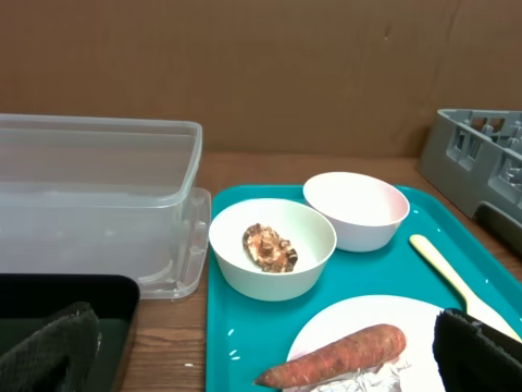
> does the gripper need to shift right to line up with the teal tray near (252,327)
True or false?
False.
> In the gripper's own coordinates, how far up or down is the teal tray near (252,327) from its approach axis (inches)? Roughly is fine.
6 in down.
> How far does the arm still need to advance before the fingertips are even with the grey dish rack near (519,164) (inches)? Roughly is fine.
Roughly 12 in.
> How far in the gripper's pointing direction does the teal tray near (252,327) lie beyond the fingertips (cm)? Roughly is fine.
Roughly 15 cm.
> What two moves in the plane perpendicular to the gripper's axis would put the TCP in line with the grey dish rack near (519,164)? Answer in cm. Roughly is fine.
29 cm right; 7 cm down.
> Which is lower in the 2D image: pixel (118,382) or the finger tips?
Pixel (118,382).
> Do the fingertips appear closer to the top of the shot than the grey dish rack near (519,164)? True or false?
False.
